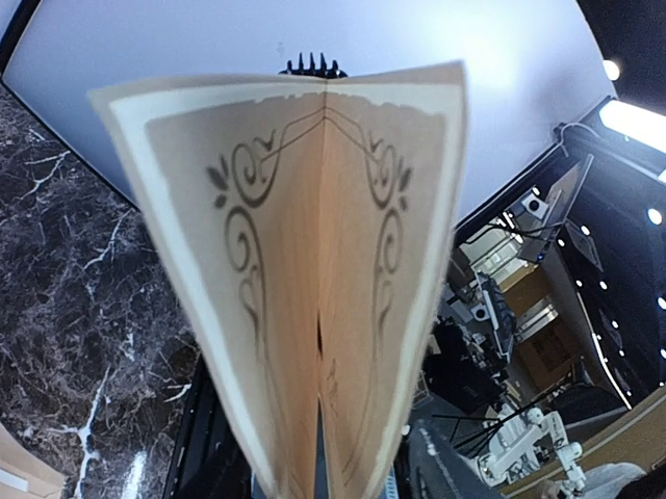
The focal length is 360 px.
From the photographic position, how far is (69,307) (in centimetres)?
38.1

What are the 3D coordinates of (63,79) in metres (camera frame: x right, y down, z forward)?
(-0.527, -0.348, 0.532)

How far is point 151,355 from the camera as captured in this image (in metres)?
0.45

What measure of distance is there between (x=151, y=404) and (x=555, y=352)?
6.45 m

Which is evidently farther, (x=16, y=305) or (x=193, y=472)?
(x=193, y=472)

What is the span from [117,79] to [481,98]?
0.70 m

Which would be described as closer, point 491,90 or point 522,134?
point 491,90

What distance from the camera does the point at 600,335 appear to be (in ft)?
15.32

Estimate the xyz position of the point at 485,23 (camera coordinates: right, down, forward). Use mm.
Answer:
(296, -418, 518)

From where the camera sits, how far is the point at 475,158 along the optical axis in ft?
2.14

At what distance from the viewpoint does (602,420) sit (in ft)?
5.47

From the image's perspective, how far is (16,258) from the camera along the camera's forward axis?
1.137ft

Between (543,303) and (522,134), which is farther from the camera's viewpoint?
(543,303)

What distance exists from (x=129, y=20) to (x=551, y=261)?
635.7 centimetres

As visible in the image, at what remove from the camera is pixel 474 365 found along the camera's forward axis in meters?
3.22

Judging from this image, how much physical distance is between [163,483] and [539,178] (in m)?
0.84

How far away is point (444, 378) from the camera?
328.9cm
